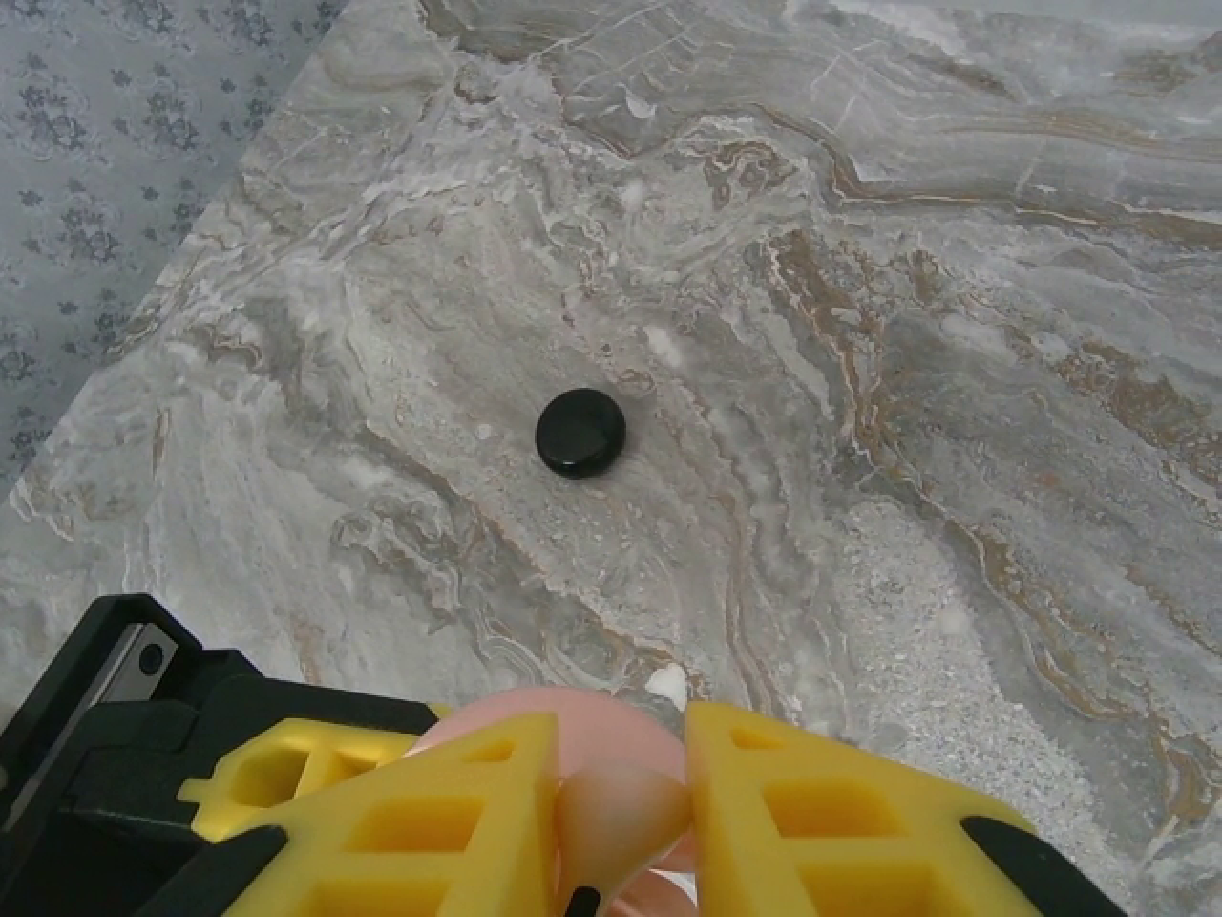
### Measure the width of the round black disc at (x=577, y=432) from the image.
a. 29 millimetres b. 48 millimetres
b.

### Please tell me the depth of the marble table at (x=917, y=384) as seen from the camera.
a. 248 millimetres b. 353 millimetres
b.

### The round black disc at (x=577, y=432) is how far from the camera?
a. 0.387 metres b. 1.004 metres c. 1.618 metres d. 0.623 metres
a.

